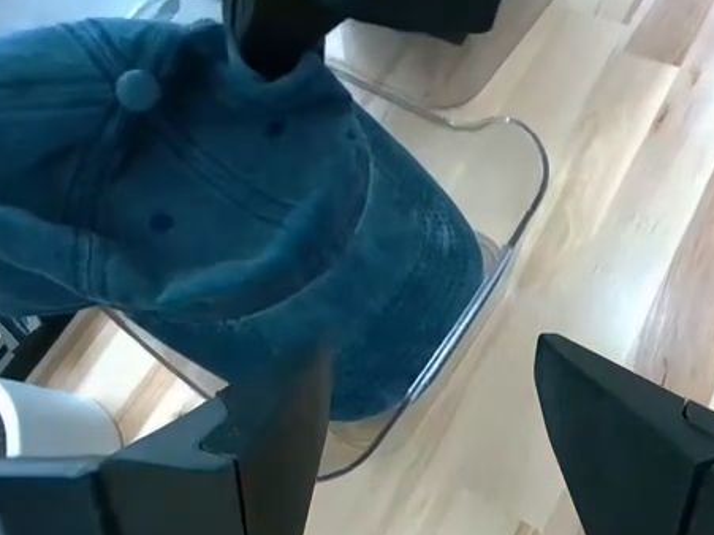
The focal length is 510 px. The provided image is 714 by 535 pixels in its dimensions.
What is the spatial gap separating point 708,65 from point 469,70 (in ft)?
0.517

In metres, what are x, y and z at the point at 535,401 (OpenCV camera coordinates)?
(0.097, 0.072, 0.270)

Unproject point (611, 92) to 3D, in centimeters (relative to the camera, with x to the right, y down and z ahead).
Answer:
(17.1, -11.7, 33.0)

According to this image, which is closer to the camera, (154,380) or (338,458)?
(338,458)

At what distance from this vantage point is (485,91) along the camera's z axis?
0.354 meters

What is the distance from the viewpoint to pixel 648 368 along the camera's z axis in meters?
0.262

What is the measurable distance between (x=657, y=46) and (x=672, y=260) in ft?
0.523

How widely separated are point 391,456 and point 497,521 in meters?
0.063

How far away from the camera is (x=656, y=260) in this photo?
28.2 cm

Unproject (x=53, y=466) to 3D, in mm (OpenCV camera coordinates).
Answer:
(-20, 13, 36)

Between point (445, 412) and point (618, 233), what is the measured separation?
0.481 ft

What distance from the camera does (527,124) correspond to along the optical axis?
0.336 m

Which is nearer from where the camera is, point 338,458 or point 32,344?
point 338,458

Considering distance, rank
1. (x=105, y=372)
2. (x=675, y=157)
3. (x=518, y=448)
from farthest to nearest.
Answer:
(x=105, y=372) → (x=675, y=157) → (x=518, y=448)

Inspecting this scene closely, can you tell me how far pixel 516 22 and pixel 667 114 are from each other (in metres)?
0.129

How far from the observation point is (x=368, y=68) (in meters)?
0.386

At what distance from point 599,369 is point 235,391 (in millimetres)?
60

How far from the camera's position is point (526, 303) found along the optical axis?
0.955ft

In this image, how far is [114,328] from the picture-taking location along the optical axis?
0.355 meters

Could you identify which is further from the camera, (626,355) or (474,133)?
(474,133)

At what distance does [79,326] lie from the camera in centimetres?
36.1

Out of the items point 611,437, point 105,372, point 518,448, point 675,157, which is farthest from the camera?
point 105,372

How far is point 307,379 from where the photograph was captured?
84 millimetres
